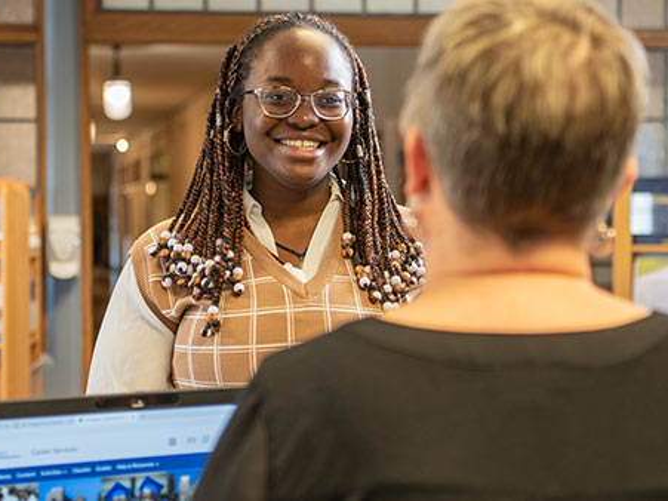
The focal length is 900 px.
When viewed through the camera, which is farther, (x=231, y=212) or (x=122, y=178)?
(x=122, y=178)

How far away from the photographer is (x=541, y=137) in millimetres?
521

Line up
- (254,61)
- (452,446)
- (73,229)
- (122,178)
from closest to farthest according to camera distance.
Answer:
(452,446) < (254,61) < (73,229) < (122,178)

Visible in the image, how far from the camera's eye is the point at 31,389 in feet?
11.6

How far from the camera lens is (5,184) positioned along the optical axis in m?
3.28

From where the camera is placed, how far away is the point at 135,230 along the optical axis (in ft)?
37.9

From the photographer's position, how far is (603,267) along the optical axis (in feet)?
13.5

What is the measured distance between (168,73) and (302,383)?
647cm

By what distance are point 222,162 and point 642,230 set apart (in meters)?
2.63

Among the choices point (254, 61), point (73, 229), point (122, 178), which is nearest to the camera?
point (254, 61)

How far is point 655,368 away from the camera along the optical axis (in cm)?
53

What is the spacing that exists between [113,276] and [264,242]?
5016 millimetres

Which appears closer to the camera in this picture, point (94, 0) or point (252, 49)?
point (252, 49)

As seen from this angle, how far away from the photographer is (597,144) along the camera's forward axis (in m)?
0.53

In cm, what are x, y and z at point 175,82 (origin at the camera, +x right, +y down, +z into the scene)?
(-127, -135, 718)

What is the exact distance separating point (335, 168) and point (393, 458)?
104cm

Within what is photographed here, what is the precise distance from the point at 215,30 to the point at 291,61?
2.62 meters

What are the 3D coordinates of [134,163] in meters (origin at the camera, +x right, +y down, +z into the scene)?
(-2.77, -1.20, 12.38)

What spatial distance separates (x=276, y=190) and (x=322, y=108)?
0.15 metres

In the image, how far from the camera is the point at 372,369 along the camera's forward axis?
0.52 metres

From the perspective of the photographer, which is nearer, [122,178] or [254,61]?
[254,61]

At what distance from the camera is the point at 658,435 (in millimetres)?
516

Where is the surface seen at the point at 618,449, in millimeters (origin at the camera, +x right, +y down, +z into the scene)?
(162, 113, 510)
